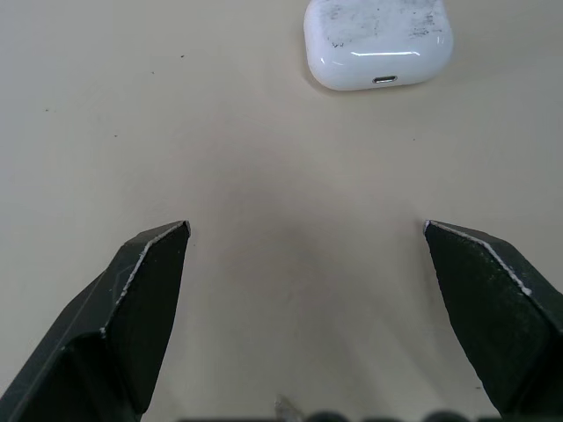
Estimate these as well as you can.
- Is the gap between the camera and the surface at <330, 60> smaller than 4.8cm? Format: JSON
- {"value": false}
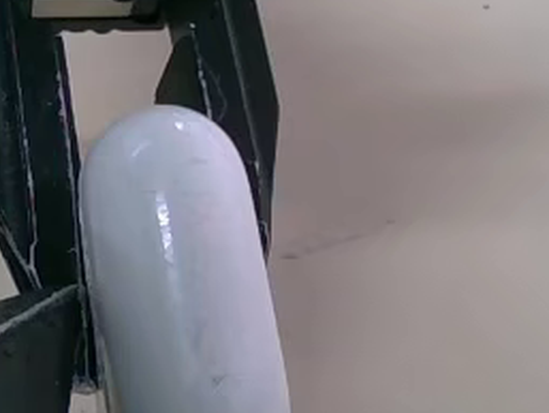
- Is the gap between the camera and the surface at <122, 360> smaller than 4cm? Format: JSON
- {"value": false}
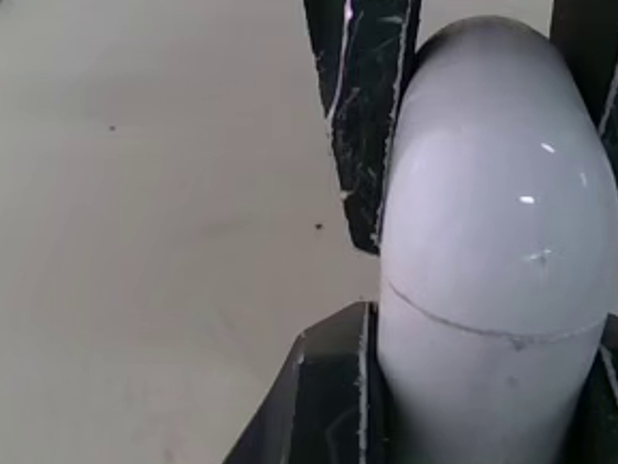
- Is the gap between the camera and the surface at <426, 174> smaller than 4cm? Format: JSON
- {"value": false}
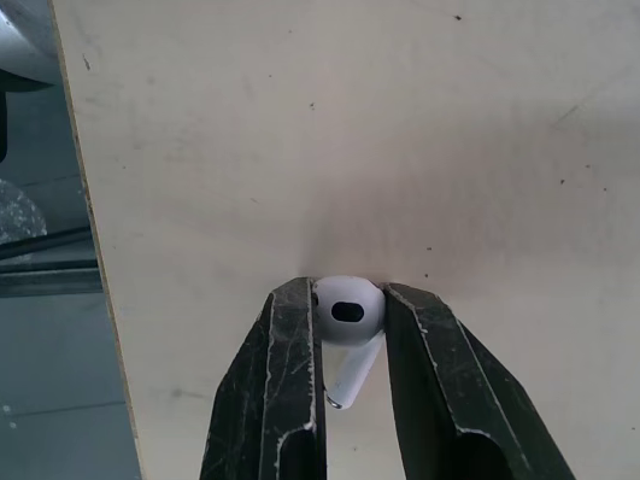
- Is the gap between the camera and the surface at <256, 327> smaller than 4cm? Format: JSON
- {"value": false}
